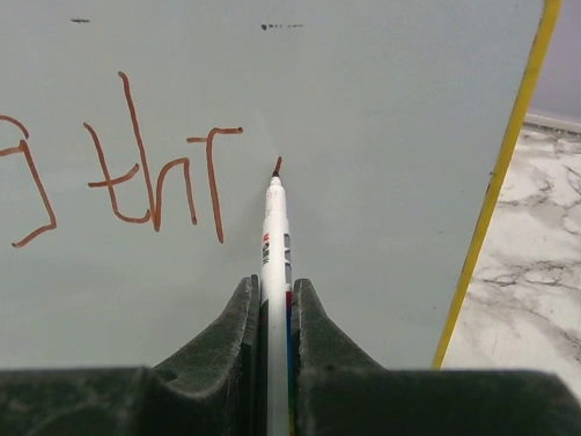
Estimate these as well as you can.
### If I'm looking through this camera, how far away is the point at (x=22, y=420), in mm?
about 32 millimetres

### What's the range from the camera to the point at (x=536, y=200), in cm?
about 47.1 centimetres

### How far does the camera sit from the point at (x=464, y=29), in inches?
about 6.8 inches

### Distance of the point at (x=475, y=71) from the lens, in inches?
about 7.1 inches

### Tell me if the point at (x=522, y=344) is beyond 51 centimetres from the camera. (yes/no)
no

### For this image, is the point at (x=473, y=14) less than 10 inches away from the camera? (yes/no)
yes

